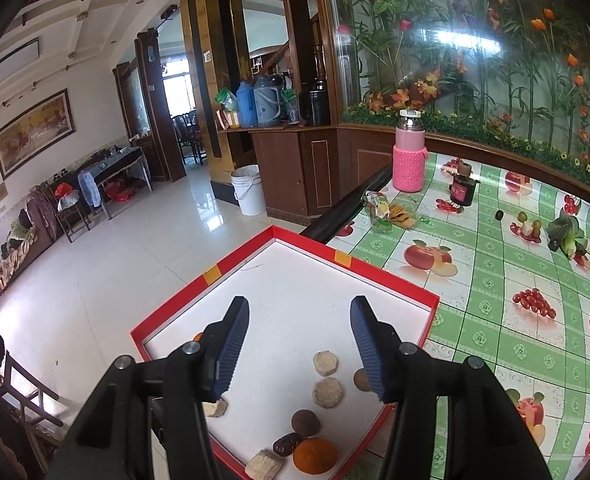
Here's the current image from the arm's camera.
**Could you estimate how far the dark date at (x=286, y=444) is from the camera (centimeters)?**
Roughly 14 cm from the viewpoint.

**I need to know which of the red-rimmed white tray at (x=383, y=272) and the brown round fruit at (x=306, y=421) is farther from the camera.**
My answer is the red-rimmed white tray.

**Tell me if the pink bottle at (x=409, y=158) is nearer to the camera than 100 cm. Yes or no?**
Yes.

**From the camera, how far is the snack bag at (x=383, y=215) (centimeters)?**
Close to 38 cm.

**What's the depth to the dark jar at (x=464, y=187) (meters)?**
Roughly 0.42 m.

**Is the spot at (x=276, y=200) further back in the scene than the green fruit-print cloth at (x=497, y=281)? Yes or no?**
Yes.

